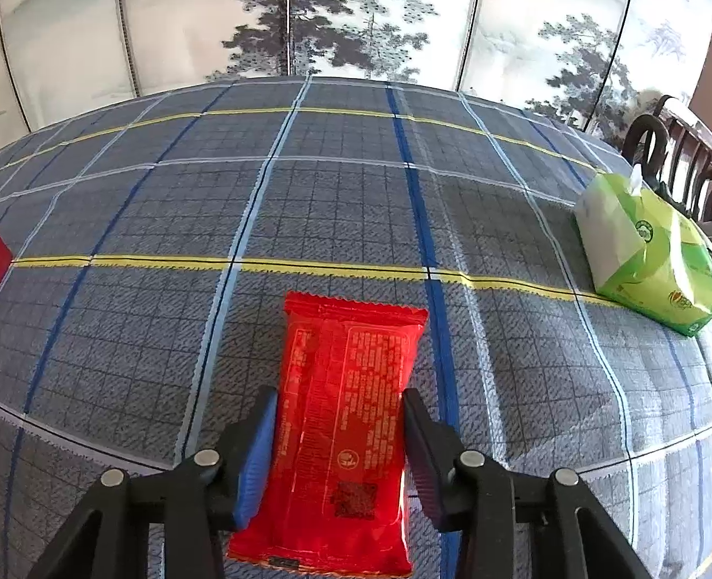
depth at the spot at pixel (224,83) - 369 mm
larger camera distance the spot at pixel (268,111) or the spot at pixel (145,469) - the spot at pixel (268,111)
the spot at pixel (165,109) observed depth - 312 mm
camera range to the spot at pixel (466,383) - 134 mm
the spot at pixel (497,275) camera range - 177 mm
